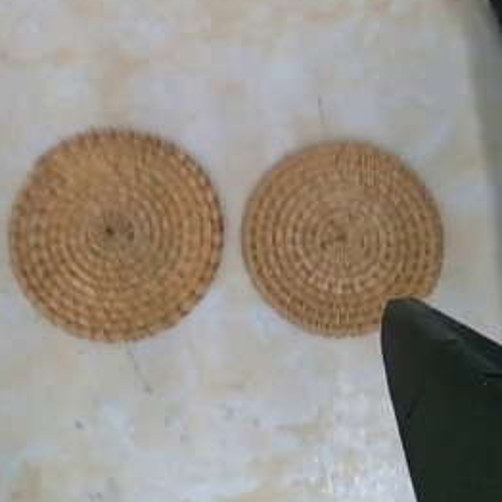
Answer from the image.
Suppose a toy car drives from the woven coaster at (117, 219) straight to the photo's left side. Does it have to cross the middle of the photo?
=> no
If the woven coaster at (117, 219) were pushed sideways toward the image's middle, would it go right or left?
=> right
